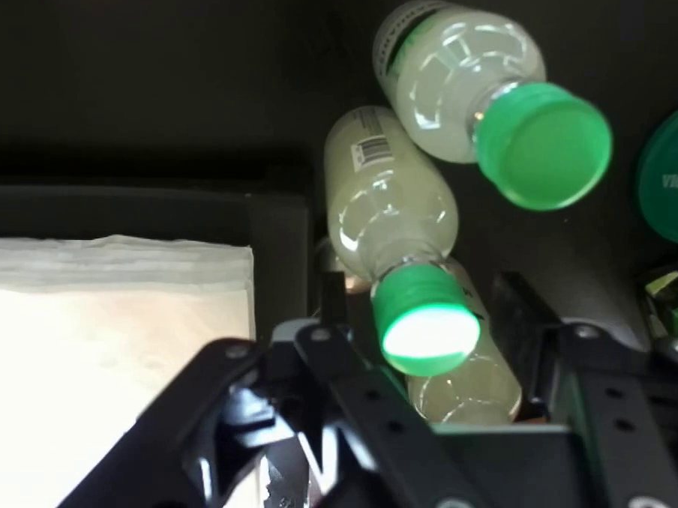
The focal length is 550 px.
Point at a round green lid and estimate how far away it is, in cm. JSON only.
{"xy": [428, 327], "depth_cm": 13.7}
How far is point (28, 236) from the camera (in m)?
0.26
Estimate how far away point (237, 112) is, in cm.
27.9
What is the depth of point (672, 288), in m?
0.30
